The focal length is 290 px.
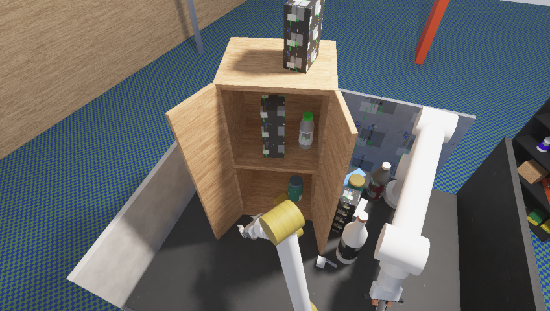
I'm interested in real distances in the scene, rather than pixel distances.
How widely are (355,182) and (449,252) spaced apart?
42.8cm

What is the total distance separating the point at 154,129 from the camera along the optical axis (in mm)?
2612

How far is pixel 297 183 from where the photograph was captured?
1.146 m

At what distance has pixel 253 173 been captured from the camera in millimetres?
1326

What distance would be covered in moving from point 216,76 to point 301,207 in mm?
686

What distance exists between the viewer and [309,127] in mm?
916

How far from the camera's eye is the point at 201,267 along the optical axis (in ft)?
3.529

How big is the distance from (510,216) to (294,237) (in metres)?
0.683

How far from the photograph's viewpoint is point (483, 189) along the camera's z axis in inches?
40.76

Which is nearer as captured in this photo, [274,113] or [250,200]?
[274,113]

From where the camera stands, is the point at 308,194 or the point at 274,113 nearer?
the point at 274,113

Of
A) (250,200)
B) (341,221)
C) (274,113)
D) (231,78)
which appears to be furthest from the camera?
(250,200)

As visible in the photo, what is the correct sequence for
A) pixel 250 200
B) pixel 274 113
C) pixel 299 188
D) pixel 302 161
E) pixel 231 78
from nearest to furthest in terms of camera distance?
pixel 231 78, pixel 274 113, pixel 302 161, pixel 299 188, pixel 250 200

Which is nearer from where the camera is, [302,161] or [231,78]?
[231,78]

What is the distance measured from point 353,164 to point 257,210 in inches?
33.80

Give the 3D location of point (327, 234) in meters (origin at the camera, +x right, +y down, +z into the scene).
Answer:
(0.172, 0.260, 0.960)

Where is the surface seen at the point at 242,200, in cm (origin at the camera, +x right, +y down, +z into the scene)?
(-12.6, 17.4, 112.5)

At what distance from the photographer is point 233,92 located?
85.6cm

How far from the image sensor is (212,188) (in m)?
0.924

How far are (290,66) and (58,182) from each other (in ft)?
7.658

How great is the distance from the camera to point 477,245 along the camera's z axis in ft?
3.205

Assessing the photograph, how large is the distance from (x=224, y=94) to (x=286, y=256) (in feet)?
1.412

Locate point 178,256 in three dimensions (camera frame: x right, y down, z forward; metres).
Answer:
(-0.365, 0.382, 1.104)
